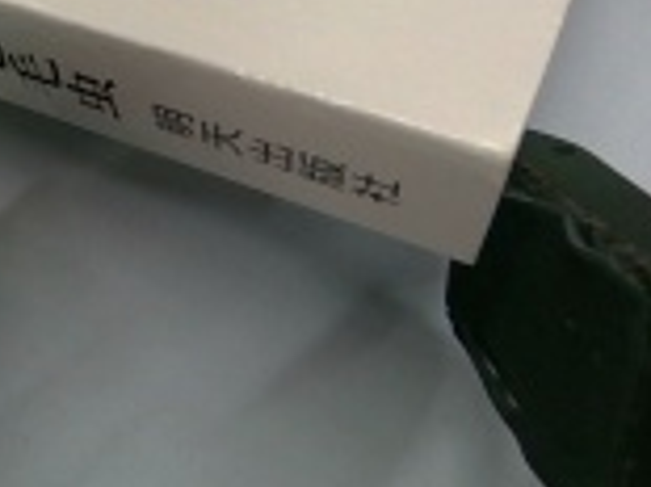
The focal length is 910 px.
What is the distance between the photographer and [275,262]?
0.376 feet

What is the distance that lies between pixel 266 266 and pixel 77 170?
0.088 ft

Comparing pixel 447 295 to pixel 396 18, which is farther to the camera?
pixel 447 295

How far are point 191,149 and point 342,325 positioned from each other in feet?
0.122

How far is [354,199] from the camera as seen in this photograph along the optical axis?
82mm

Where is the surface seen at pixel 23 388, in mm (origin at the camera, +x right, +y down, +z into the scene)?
(-34, 16, 98)

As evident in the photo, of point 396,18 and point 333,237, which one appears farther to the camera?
point 333,237

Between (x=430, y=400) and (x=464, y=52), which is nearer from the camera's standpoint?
(x=464, y=52)

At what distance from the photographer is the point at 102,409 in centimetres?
10.0

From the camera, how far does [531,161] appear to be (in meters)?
0.088

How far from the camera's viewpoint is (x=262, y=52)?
0.076 metres

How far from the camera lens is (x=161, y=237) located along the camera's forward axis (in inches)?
4.41

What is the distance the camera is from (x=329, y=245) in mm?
118

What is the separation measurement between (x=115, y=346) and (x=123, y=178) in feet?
0.075

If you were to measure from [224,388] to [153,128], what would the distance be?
3.5 centimetres

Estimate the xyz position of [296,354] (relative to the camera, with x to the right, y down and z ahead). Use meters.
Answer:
(-0.004, 0.013, 0.110)

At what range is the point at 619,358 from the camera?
76mm

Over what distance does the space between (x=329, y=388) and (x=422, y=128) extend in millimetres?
44

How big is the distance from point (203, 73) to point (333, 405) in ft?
0.154

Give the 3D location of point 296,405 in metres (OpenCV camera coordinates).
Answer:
(-0.004, 0.018, 0.107)

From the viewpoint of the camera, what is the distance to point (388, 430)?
0.108m
